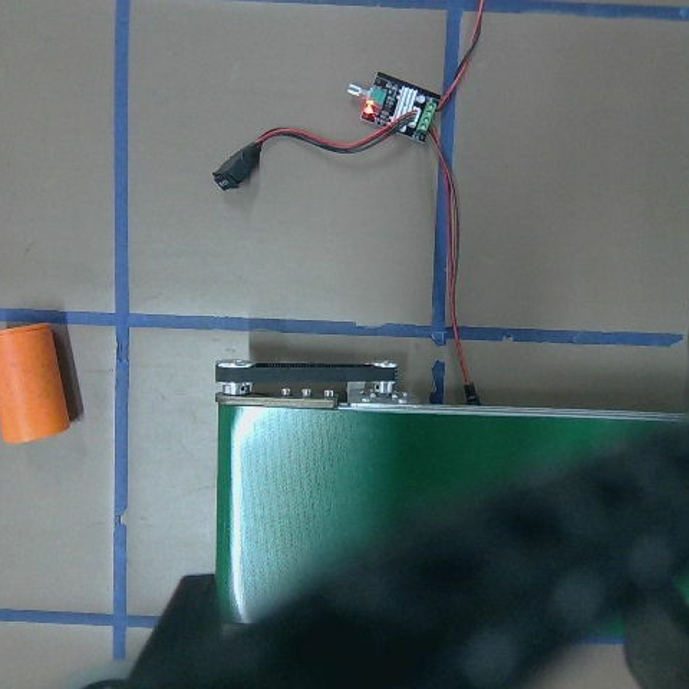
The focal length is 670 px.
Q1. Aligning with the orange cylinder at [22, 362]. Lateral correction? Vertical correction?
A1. To aim the arm at the orange cylinder at [22, 362], jog it 26 centimetres left and 1 centimetre up.

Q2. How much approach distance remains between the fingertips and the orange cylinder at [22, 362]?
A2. Along the tool axis, the orange cylinder at [22, 362] sits beyond the tool tip by 31 centimetres.

